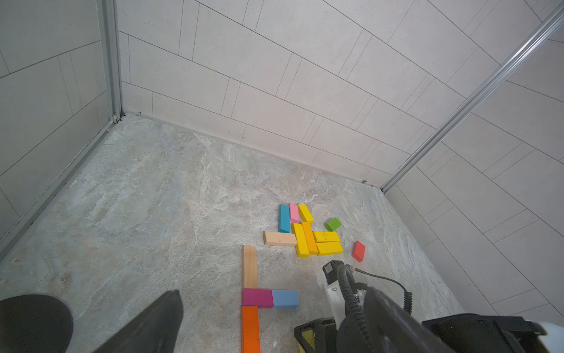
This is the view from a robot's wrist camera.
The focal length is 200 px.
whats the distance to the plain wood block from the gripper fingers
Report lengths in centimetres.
about 33.0 cm
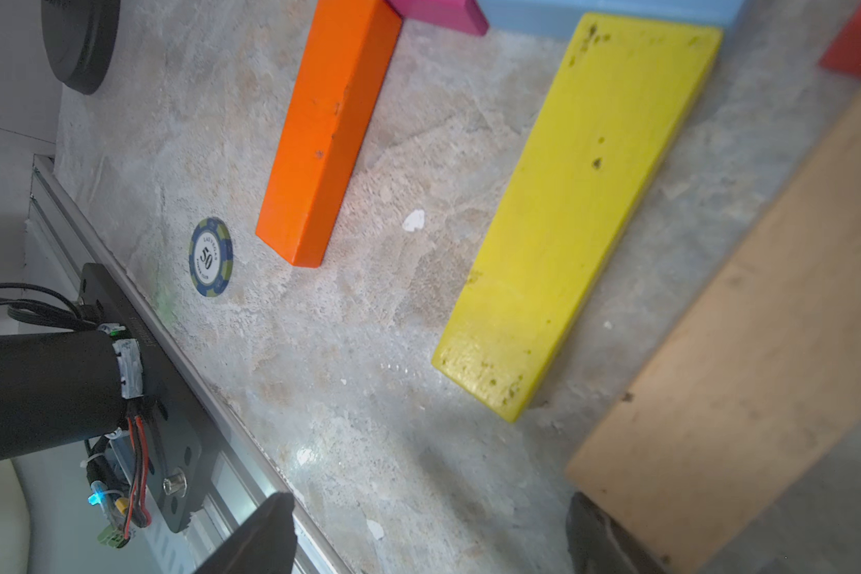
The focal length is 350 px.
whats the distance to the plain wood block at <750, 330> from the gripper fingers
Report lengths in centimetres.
about 8.2 cm
